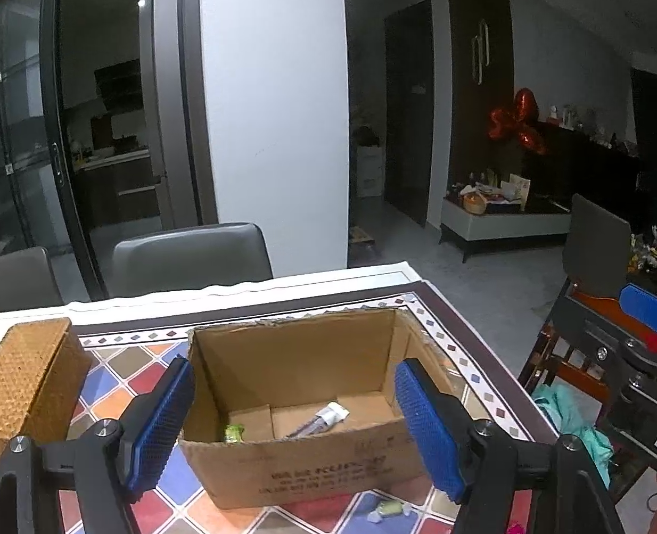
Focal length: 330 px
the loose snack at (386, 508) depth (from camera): 0.3 meters.
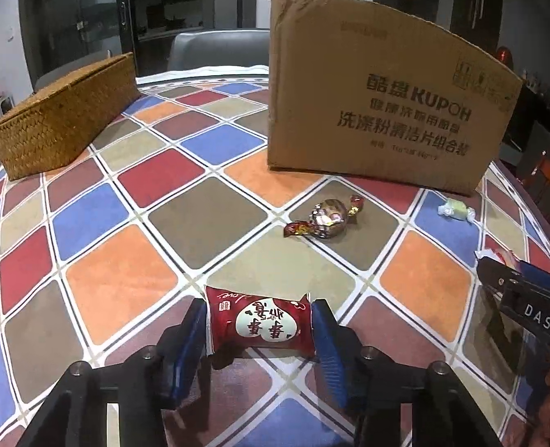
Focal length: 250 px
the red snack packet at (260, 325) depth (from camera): 0.1 meters.
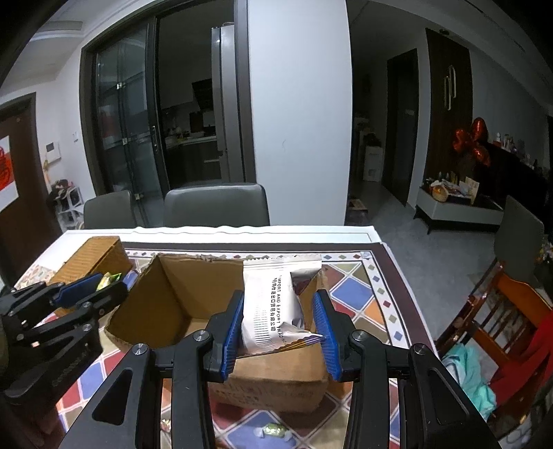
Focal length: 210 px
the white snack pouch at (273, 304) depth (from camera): 0.1 meters.
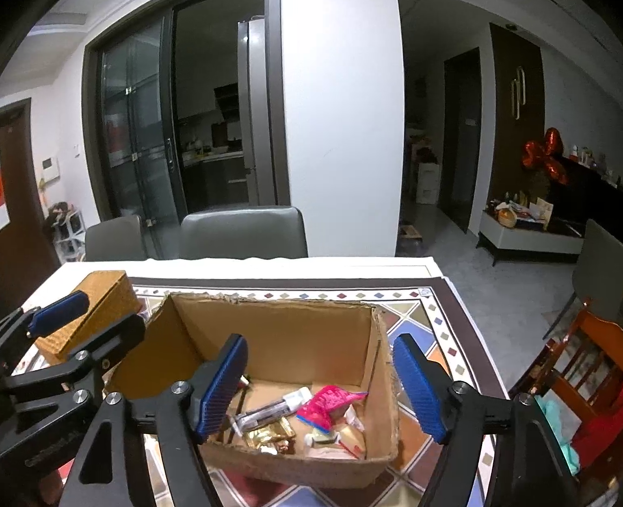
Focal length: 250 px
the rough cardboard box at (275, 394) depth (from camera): 0.3 meters.
